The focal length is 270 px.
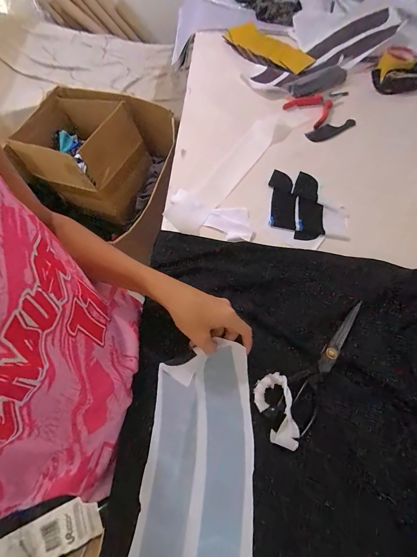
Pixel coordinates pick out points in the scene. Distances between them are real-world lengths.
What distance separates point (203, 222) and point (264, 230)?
118 mm

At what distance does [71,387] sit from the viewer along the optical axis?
257 mm

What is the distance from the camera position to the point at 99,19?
5.257 ft

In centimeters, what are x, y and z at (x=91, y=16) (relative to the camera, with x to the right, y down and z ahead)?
(-75.0, -167.1, 160.0)

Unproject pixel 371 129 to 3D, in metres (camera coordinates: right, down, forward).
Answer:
(0.499, -0.457, 0.812)

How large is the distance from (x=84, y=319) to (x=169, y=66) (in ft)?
5.048

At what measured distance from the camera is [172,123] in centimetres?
87.6

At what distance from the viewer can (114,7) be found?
1.600 metres

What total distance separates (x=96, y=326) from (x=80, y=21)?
2.235 metres

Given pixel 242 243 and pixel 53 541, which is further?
pixel 53 541

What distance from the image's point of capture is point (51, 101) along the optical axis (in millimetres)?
1004

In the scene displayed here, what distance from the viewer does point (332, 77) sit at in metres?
0.714

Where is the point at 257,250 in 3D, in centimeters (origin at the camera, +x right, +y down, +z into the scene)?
(8.9, -5.2, 49.2)

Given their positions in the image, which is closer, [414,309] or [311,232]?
[414,309]

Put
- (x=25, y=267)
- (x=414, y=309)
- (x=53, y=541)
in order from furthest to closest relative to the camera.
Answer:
(x=53, y=541)
(x=414, y=309)
(x=25, y=267)

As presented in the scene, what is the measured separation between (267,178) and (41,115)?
3.266 feet

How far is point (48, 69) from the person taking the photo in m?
1.422

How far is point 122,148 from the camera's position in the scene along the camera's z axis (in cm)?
98.9

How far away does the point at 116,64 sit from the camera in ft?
4.506

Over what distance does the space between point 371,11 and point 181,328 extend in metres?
1.072

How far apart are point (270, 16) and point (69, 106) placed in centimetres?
80.9

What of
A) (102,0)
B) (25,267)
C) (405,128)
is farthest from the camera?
(102,0)

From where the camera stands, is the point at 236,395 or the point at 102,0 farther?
the point at 102,0
